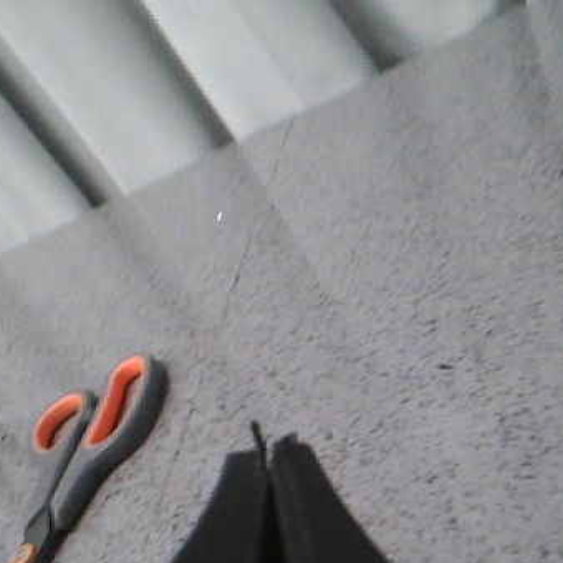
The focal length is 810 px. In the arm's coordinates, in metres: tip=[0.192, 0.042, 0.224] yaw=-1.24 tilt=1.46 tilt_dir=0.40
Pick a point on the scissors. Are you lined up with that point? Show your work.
Scissors: at (60, 494)
Where the gripper would land if lowered vertically: below the image
Error right in the image ≈ -0.162 m
Error up in the image ≈ 0.181 m
Image right, in the arm's axes = (cos(yaw), sin(yaw)) = (cos(-1.24), sin(-1.24)) = (0.325, -0.946)
Image up, in the arm's axes = (-sin(yaw), cos(yaw)) = (0.946, 0.325)
Move = error right × image right + error up × image up = -0.162 × (0.325, -0.946) + 0.181 × (0.946, 0.325) = (0.119, 0.212) m
New position = tip + move = (0.192, 0.042) + (0.119, 0.212) = (0.311, 0.254) m
Distance to move = √(0.119² + 0.212²) = 0.243 m
Lined up (within 0.02 m)? 0.243 ≥ 0.02, so no
